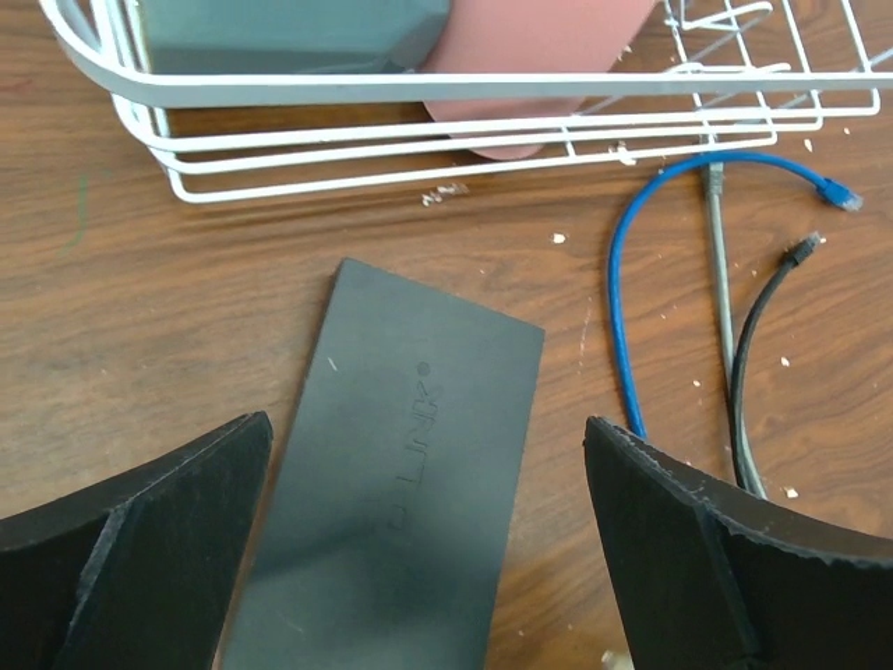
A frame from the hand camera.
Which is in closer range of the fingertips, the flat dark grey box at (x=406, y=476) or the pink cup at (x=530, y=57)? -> The flat dark grey box.
